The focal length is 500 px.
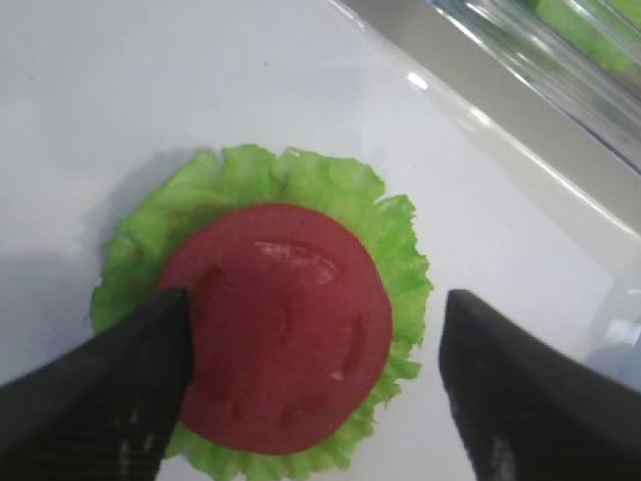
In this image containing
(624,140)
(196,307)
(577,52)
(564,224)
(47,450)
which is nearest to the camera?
(47,450)

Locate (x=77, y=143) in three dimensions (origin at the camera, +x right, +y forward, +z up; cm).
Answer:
(-8.3, 17.0, 3.3)

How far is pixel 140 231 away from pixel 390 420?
12.8cm

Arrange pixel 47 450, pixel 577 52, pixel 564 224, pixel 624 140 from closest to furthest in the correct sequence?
pixel 47 450 < pixel 577 52 < pixel 624 140 < pixel 564 224

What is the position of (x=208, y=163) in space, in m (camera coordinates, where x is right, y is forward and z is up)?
(-0.036, 0.160, 0.025)

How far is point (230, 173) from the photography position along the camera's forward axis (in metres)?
0.162

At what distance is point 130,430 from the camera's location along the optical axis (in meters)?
0.089

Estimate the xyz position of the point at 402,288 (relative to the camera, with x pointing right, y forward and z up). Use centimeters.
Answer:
(3.1, 18.7, -1.8)

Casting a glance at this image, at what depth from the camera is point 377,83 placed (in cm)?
20.2

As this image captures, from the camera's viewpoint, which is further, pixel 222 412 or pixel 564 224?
pixel 564 224

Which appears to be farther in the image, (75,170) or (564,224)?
(564,224)

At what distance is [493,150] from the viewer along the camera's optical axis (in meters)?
0.220

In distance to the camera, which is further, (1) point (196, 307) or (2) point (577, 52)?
(2) point (577, 52)

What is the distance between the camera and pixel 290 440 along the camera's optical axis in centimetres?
16.9

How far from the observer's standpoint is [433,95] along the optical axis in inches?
8.26

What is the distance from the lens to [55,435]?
63 mm

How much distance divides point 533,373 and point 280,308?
0.095 meters

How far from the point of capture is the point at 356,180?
0.176m

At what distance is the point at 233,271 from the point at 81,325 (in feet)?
0.196

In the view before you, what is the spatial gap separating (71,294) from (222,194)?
6.3cm

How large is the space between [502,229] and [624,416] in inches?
6.48

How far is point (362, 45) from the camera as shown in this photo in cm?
19.9
